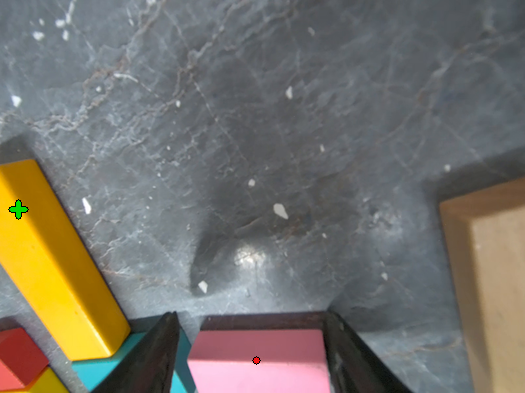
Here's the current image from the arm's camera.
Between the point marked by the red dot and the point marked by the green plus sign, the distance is 4.3 in.
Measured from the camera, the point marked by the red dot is 3.6 in away.
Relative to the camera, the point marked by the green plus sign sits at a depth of 3.2 in.
